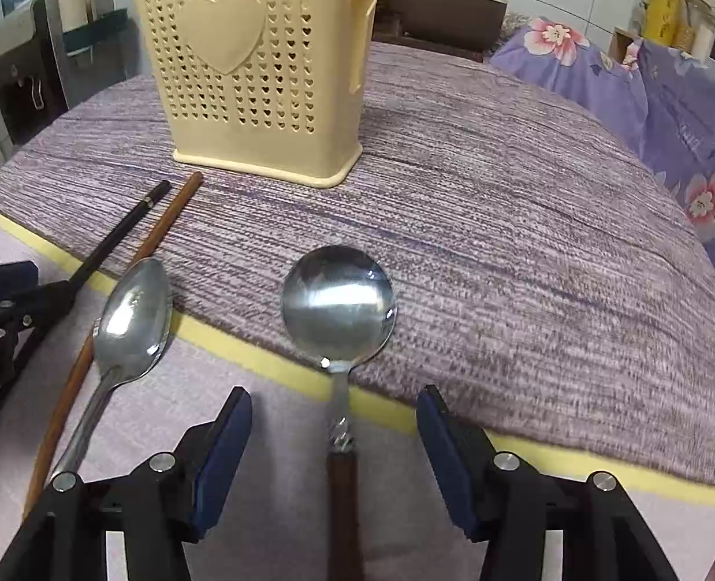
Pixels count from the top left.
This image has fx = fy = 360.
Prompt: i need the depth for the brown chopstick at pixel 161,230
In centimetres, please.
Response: 17.3 centimeters

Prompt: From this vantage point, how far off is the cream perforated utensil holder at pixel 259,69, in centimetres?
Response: 15.7 centimeters

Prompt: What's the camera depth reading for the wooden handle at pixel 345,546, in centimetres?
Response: 9.2 centimeters

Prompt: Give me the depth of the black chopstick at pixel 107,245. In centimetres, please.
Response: 16.3 centimeters

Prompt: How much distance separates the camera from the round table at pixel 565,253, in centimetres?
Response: 19.0 centimeters

